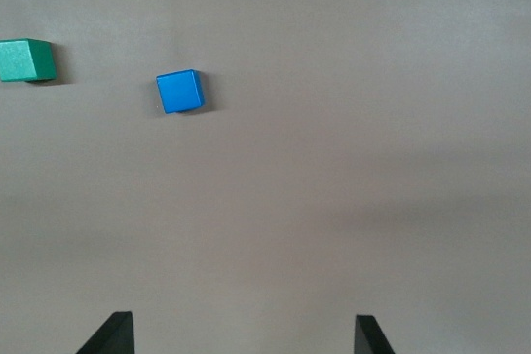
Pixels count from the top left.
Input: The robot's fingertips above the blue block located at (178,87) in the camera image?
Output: no
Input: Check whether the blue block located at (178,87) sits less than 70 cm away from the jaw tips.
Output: yes
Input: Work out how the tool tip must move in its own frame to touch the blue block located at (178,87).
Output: left by 10.9 cm, up by 14.9 cm, forward by 34.8 cm
